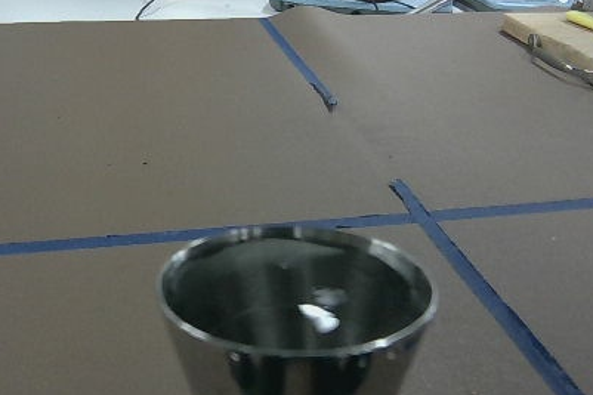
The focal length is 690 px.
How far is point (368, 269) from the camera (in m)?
0.150
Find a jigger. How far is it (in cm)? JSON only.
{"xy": [296, 323], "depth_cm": 15.1}
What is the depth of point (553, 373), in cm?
27.1
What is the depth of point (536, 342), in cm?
28.7
